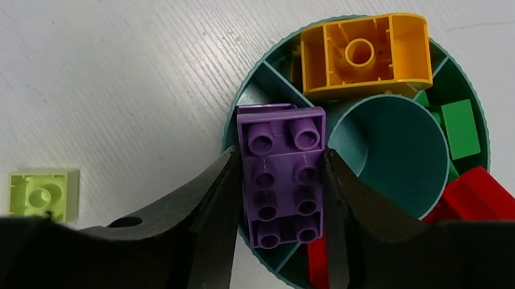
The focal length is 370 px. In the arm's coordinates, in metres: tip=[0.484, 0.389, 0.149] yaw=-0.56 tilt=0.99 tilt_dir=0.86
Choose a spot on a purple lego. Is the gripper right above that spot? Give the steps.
Purple lego: pixel (281, 135)
Where the gripper would land: (283, 156)
Gap right in the image: about -0.003 m
Gap up in the image: about 0.009 m
Image right, in the arm's axes = (cos(yaw), sin(yaw)) = (cos(-0.56), sin(-0.56)) = (0.847, -0.531)
Image up, in the arm's axes = (-sin(yaw), cos(yaw)) = (0.531, 0.847)
Move = gap right * image right + gap up * image up = -0.003 * (0.847, -0.531) + 0.009 * (0.531, 0.847) = (0.002, 0.009) m
Target = tip + move = (0.484, 0.389) + (0.002, 0.009) = (0.486, 0.398) m
Distance to move = sqrt(0.002^2 + 0.009^2) = 0.009 m
Lined up (within 0.02 m)? 0.009 < 0.02, so yes
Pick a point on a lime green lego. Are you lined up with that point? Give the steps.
Lime green lego: pixel (48, 191)
Where the gripper would land: (283, 156)
Gap right in the image: about -0.125 m
Gap up in the image: about -0.025 m
Image right, in the arm's axes = (cos(yaw), sin(yaw)) = (cos(-0.56), sin(-0.56)) = (0.847, -0.531)
Image up, in the arm's axes = (-sin(yaw), cos(yaw)) = (0.531, 0.847)
Move = gap right * image right + gap up * image up = -0.125 * (0.847, -0.531) + (-0.025) * (0.531, 0.847) = (-0.119, 0.045) m
Target = tip + move = (0.484, 0.389) + (-0.119, 0.045) = (0.365, 0.434) m
Distance to move = sqrt((-0.119)^2 + 0.045^2) = 0.127 m
Lined up (within 0.02 m)? 0.127 >= 0.02, so no
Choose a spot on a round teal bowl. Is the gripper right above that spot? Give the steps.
Round teal bowl: pixel (369, 144)
Where the gripper would land: (283, 156)
Gap right in the image: about 0.080 m
Gap up in the image: about 0.006 m
Image right, in the arm's axes = (cos(yaw), sin(yaw)) = (cos(-0.56), sin(-0.56)) = (0.847, -0.531)
Image up, in the arm's axes = (-sin(yaw), cos(yaw)) = (0.531, 0.847)
Move = gap right * image right + gap up * image up = 0.080 * (0.847, -0.531) + 0.006 * (0.531, 0.847) = (0.071, -0.037) m
Target = tip + move = (0.484, 0.389) + (0.071, -0.037) = (0.555, 0.352) m
Distance to move = sqrt(0.071^2 + (-0.037)^2) = 0.080 m
Lined up (within 0.02 m)? 0.080 >= 0.02, so no
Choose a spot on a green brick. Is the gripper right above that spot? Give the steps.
Green brick: pixel (457, 114)
Where the gripper would land: (283, 156)
Gap right in the image: about 0.106 m
Gap up in the image: about 0.024 m
Image right, in the arm's axes = (cos(yaw), sin(yaw)) = (cos(-0.56), sin(-0.56)) = (0.847, -0.531)
Image up, in the arm's axes = (-sin(yaw), cos(yaw)) = (0.531, 0.847)
Move = gap right * image right + gap up * image up = 0.106 * (0.847, -0.531) + 0.024 * (0.531, 0.847) = (0.103, -0.036) m
Target = tip + move = (0.484, 0.389) + (0.103, -0.036) = (0.587, 0.353) m
Distance to move = sqrt(0.103^2 + (-0.036)^2) = 0.109 m
Lined up (within 0.02 m)? 0.109 >= 0.02, so no
